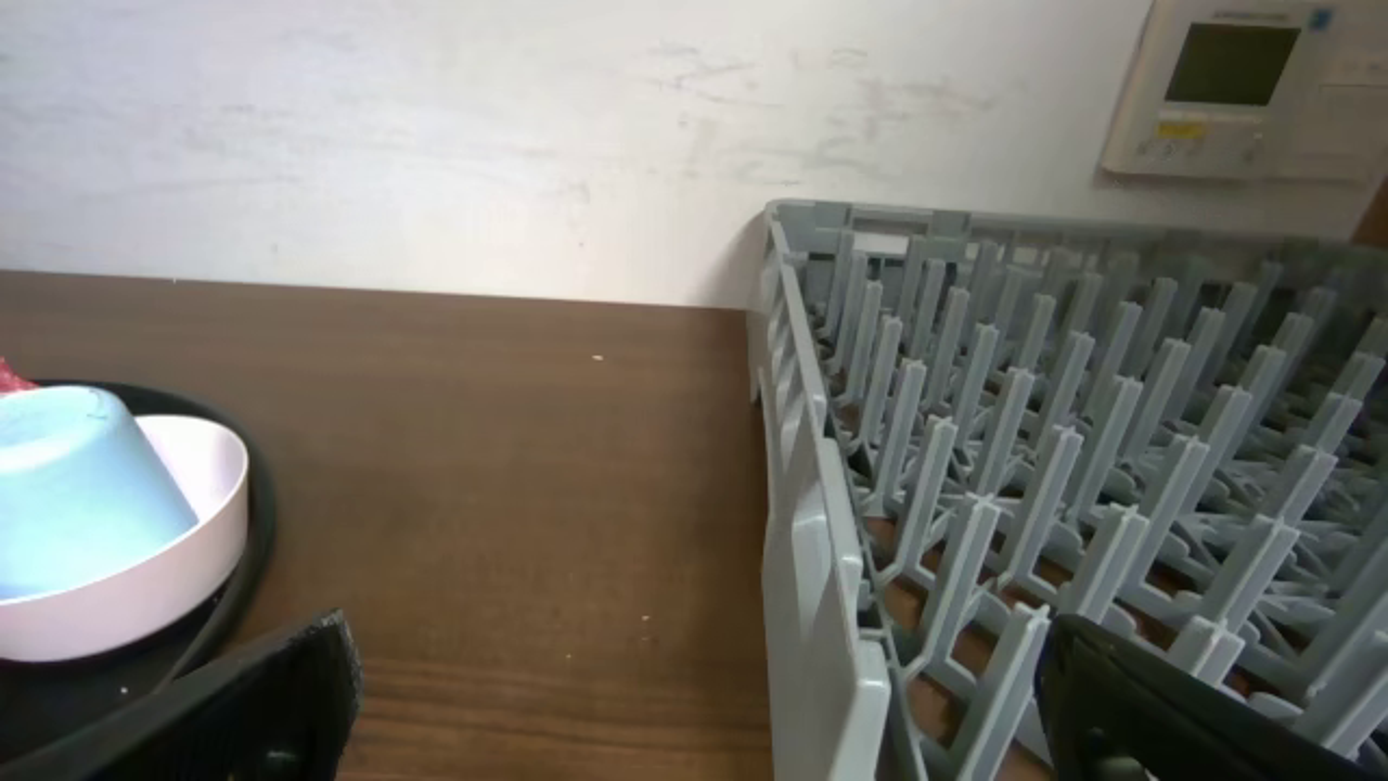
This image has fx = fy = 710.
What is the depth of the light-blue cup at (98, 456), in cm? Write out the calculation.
True size ≈ 7.4 cm
Endpoints: (98, 389), (98, 578)
Size in pixels = 578 - 389 = 189 px
Depth = focal length × true size / size in pixels = 710 × 7.4 / 189 = 27.8 cm
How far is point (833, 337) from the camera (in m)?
0.543
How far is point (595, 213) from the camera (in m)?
0.582
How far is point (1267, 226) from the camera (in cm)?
57.8
